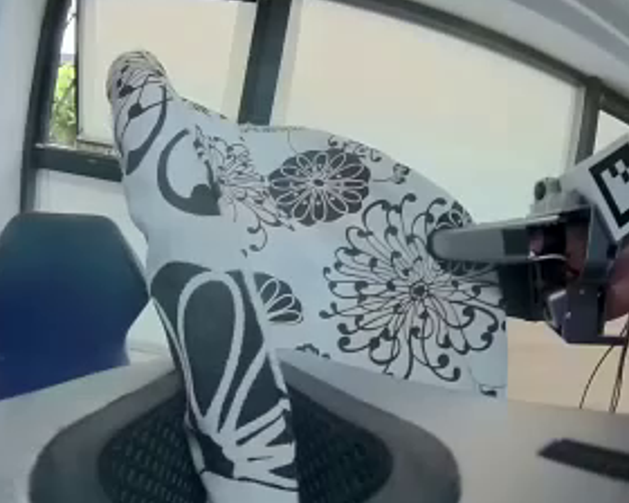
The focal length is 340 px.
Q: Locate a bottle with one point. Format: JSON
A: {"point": null}
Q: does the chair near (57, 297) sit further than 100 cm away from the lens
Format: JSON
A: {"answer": false}
